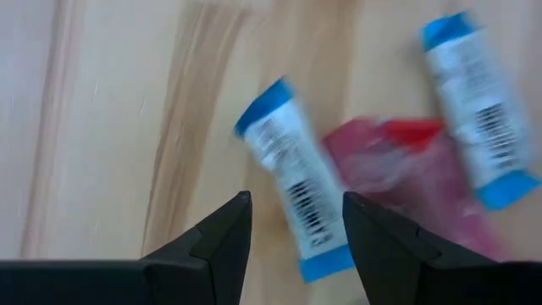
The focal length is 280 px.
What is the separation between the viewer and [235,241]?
78 mm

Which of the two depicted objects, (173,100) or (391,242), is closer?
(391,242)

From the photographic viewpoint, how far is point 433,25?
126mm

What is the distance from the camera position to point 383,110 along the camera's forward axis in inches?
5.46

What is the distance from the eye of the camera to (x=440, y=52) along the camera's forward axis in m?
0.125

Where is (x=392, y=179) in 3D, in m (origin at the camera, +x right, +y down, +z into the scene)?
(0.059, 0.012, 0.136)

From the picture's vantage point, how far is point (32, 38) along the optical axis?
0.127 meters

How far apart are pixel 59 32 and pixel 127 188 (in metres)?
0.079

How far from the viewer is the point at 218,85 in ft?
0.437

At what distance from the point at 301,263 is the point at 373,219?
55 millimetres

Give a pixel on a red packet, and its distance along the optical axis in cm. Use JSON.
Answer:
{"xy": [398, 169], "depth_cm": 13.6}

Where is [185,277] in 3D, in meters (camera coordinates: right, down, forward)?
(-0.015, 0.021, 0.046)

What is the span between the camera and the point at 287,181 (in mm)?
123

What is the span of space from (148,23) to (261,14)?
0.054 meters

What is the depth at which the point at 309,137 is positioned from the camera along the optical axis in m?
0.125

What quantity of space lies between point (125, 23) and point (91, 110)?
1.76 inches

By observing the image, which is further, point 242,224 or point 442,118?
point 442,118
